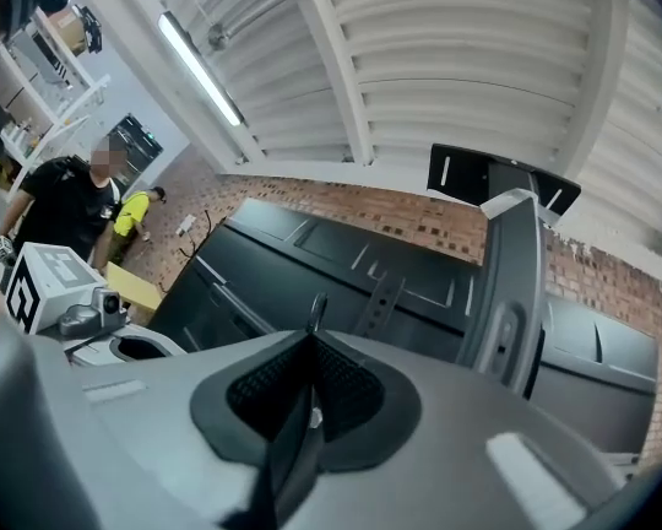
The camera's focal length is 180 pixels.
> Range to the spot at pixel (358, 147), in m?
1.28
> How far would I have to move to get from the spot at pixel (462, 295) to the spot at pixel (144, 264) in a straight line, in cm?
317
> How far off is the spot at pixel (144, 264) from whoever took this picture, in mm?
1852
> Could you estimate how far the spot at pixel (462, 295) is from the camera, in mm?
245
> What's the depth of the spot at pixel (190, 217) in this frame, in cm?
194
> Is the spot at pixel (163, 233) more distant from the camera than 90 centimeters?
Yes
